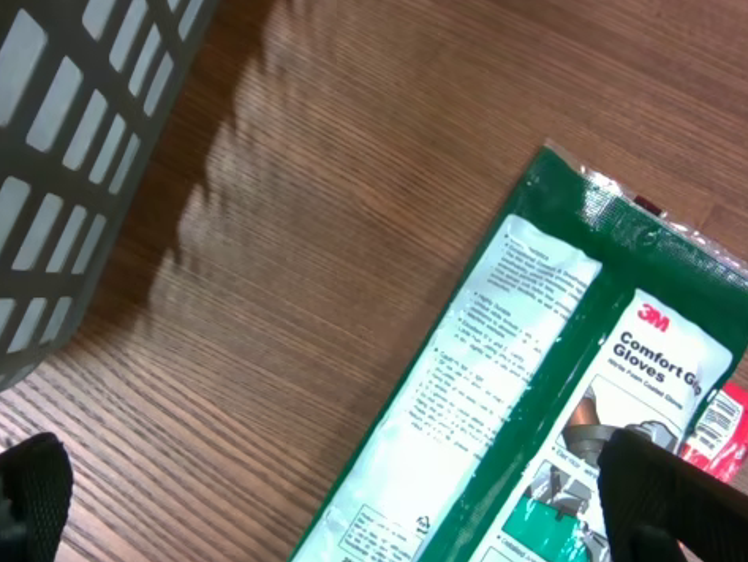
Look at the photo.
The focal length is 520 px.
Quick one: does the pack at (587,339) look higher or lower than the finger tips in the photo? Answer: higher
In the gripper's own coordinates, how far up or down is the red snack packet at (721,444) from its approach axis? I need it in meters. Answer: 0.110 m down
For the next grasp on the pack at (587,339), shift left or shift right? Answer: right
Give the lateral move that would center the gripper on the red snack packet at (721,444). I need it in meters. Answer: 0.188 m to the right
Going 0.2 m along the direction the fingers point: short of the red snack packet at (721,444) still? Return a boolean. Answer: false
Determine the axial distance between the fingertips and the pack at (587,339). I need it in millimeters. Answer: 136 mm
